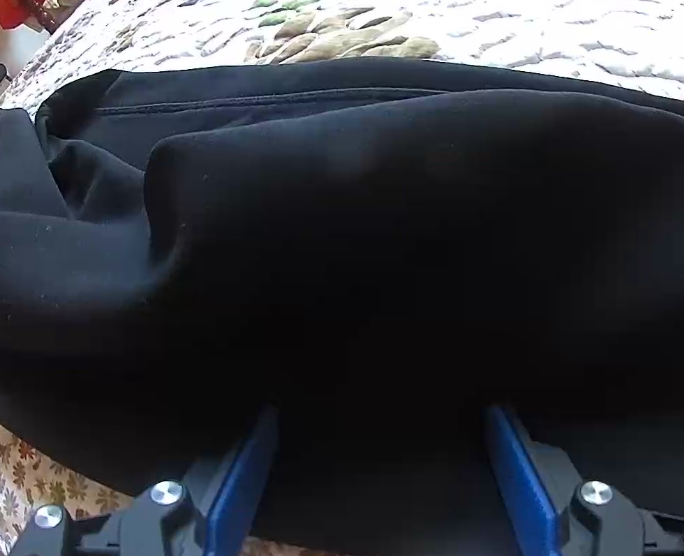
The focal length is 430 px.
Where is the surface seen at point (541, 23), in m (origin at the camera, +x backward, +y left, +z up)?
(-0.152, -0.084, 0.116)

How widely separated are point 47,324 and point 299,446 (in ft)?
0.261

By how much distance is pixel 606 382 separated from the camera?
3.54 inches

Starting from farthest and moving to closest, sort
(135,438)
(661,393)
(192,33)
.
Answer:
1. (192,33)
2. (135,438)
3. (661,393)

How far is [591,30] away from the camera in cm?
14.1

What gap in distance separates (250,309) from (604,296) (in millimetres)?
84

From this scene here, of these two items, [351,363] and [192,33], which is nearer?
[351,363]

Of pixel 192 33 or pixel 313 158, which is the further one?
pixel 192 33

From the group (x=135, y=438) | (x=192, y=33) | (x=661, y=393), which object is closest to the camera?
(x=661, y=393)

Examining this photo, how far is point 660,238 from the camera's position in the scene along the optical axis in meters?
0.083

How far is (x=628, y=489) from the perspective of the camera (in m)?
0.079

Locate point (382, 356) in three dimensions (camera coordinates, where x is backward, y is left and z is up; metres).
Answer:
(-0.104, -0.010, -0.019)

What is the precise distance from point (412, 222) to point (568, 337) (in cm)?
4.7

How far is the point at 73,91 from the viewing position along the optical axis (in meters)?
0.227

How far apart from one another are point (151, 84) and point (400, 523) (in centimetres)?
24.5

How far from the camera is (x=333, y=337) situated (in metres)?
0.105

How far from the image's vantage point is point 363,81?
0.505 ft

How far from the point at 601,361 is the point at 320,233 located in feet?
0.242

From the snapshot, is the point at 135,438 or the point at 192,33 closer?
the point at 135,438

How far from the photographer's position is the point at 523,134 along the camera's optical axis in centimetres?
8.6

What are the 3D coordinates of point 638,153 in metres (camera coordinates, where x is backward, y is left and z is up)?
(-0.083, -0.071, 0.032)

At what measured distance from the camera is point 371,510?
10.0cm

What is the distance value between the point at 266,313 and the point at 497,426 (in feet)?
0.202
